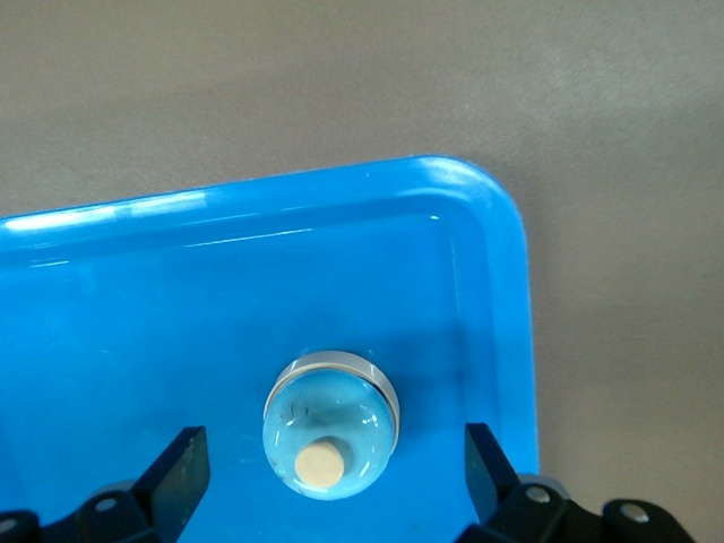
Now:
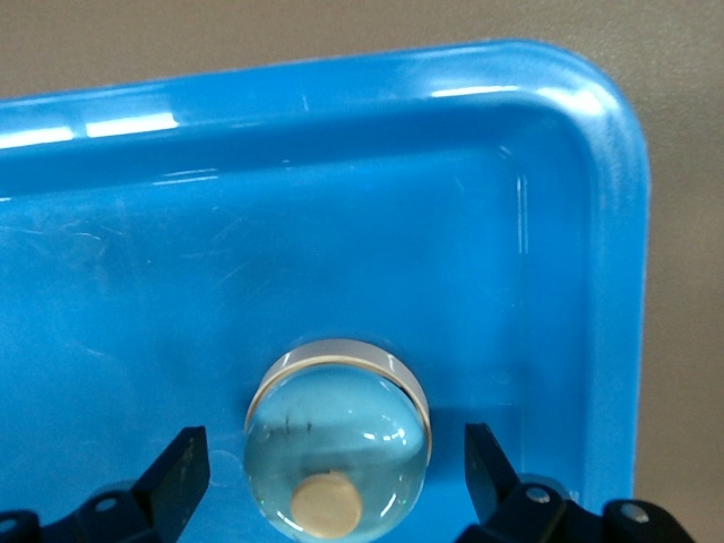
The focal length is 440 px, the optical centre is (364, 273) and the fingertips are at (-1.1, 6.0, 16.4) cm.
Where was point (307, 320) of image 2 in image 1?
[307, 337]
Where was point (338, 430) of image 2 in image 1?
[327, 414]
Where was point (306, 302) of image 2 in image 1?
[305, 324]
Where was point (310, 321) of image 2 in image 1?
[309, 338]
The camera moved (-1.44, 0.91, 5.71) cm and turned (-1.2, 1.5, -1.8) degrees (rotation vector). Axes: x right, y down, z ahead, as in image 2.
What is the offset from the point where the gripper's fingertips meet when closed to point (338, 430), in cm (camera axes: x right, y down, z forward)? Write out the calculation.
Match in image 1: (327, 414)
Lens distortion: small
Without the rotation = (327, 414) rotated by (1.2, -1.5, 1.8) degrees = (311, 403)
Disparity in x = 311 - 338 = -27 px
Pixels from centre = 311 - 364 = -53 px
Depth = (focal length * move right - pixels from centre * move ahead) / disparity = (440 * (-1.44) - (-53) * 5.71) / (-27) = (-633.6 - (-302.63)) / (-27) = -330.97 / (-27) = 12.3 cm
Right of the camera = (x - centre x) * depth / focal length = (338 - 364) * 12.3 / 440 = -0.7 cm
Down from the camera = (y - centre y) * depth / focal length = (430 - 273) * 12.3 / 440 = 4.4 cm
Offset = (right, down, depth) - fingertips = (-0.7, 4.4, 12.3) - (-1.1, 6.0, 16.4) = (0.4, -1.6, -4.1) cm
Would closing now pinch that exact spot? no
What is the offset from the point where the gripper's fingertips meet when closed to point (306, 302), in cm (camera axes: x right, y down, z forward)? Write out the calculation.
Match in image 1: (305, 324)
Lens distortion: small
Without the rotation = (305, 324) rotated by (1.2, -1.5, 1.8) degrees = (292, 313)
Disparity in x = 292 - 306 = -14 px
Pixels from centre = 292 - 364 = -72 px
Depth = (focal length * move right - pixels from centre * move ahead) / disparity = (440 * (-1.44) - (-72) * 5.71) / (-14) = (-633.6 - (-411.12)) / (-14) = -222.48 / (-14) = 15.9 cm
Right of the camera = (x - centre x) * depth / focal length = (306 - 364) * 15.9 / 440 = -2.1 cm
Down from the camera = (y - centre y) * depth / focal length = (302 - 273) * 15.9 / 440 = 1.0 cm
Offset = (right, down, depth) - fingertips = (-2.1, 1.0, 15.9) - (-1.1, 6.0, 16.4) = (-1.0, -5.0, -0.5) cm
Would closing now pinch that exact spot? no
